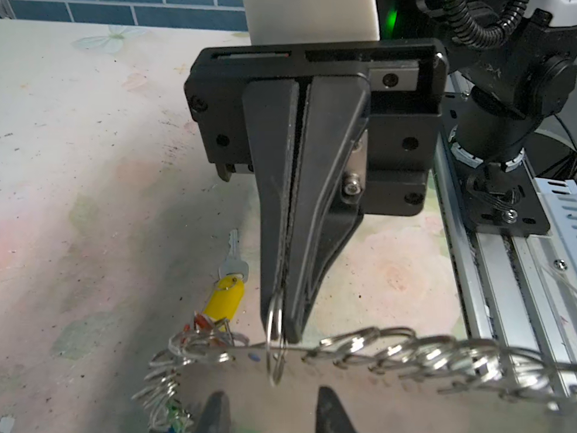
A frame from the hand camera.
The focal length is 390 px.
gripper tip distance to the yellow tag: 22.1 centimeters
